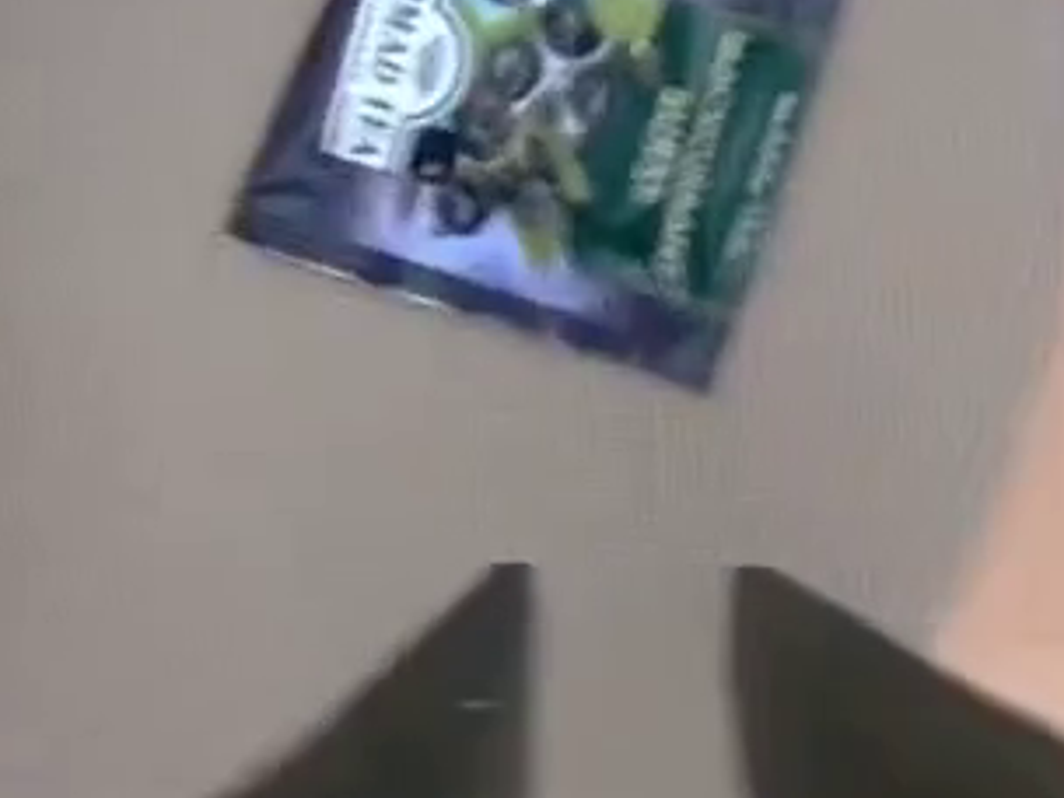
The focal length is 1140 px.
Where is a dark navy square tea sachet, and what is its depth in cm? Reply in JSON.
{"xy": [526, 152], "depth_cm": 16.6}
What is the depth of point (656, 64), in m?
0.165
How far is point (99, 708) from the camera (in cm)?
18.1
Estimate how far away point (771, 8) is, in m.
0.166
